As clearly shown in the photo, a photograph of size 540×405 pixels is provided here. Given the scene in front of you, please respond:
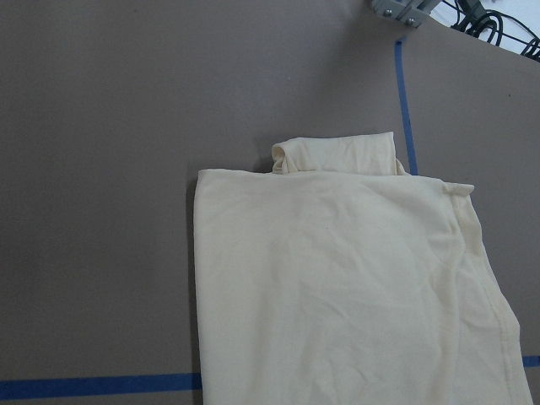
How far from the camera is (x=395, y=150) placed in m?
0.38

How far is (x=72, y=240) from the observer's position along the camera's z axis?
9.96 inches

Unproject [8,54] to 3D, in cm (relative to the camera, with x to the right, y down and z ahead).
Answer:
(-18.3, -10.5, 27.3)

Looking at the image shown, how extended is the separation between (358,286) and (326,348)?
0.06 meters

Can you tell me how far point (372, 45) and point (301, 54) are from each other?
0.10 m

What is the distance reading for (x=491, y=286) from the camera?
38.1cm

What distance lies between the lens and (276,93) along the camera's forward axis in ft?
1.18

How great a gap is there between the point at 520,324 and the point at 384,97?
0.27 meters

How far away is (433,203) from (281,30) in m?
0.22

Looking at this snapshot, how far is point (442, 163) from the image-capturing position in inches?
16.45

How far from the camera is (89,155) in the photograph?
0.27 metres

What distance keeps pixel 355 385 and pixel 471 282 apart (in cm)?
16.7

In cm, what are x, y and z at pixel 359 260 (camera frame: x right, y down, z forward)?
(7.5, 4.7, 33.3)

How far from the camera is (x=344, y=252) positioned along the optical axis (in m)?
0.33

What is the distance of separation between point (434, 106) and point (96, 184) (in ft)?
1.19

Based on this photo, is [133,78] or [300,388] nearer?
[300,388]

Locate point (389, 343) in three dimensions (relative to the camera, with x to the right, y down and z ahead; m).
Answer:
(0.096, 0.113, 0.318)

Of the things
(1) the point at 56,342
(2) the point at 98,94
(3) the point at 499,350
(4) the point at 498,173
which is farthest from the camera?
(4) the point at 498,173

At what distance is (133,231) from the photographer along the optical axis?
10.63 inches

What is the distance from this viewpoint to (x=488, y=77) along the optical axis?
50.2 cm

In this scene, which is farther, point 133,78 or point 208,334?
point 133,78

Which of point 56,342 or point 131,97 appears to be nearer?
point 56,342

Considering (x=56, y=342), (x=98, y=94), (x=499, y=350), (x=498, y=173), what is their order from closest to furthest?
(x=56, y=342)
(x=98, y=94)
(x=499, y=350)
(x=498, y=173)
